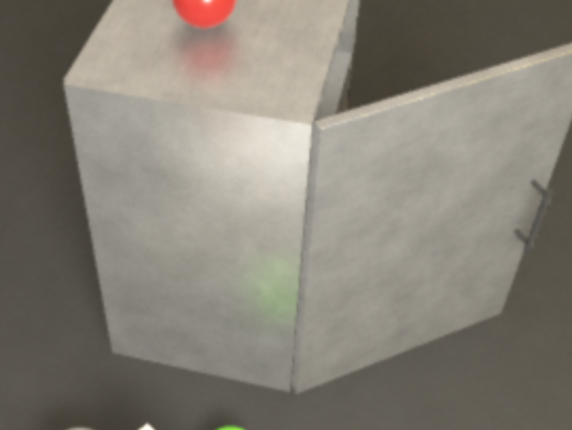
Operator: When you look at this picture and think about how far things are from the camera, which would you say is nearer, the point at (297, 363) or the point at (276, 37)?
Robot: The point at (276, 37)
Operator: When you look at this picture and think about how far things are from the camera, which would you say is nearer, the point at (62, 310) or the point at (301, 310)?
Robot: The point at (301, 310)
Operator: When you look at this picture and think about how far things are from the camera, which would you say is nearer, the point at (342, 39) or the point at (223, 219)?
Robot: The point at (223, 219)
Operator: Does the point at (299, 66) lie beyond 66 centimeters of the camera?
Robot: Yes
